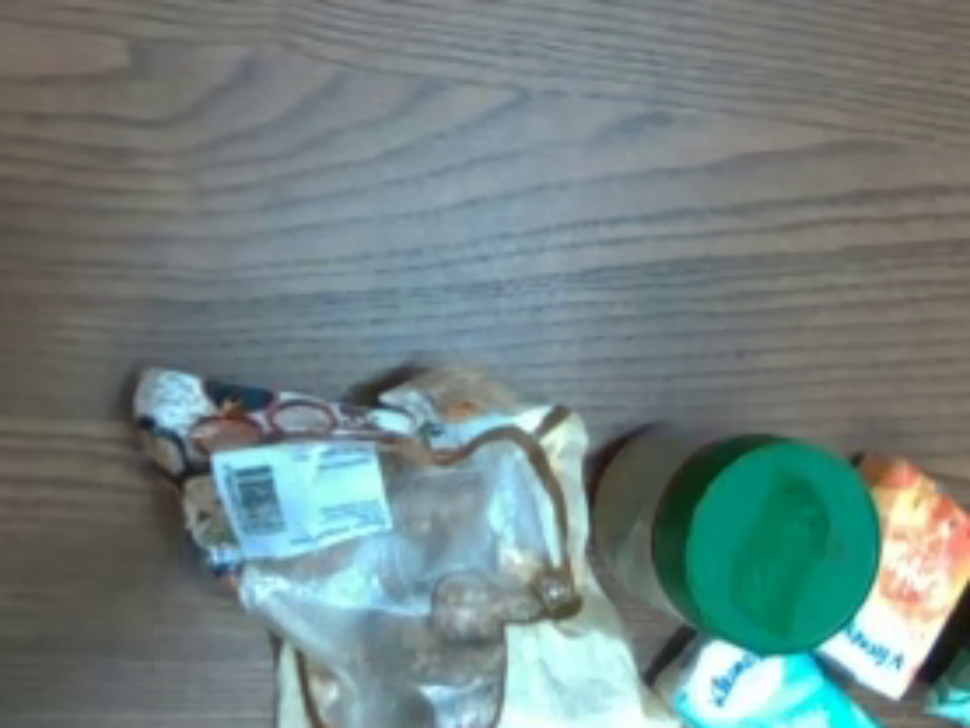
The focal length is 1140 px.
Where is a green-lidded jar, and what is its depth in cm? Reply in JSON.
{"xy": [740, 533], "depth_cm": 33.7}
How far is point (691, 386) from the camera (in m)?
0.420
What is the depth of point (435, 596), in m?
0.372
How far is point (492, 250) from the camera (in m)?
0.397
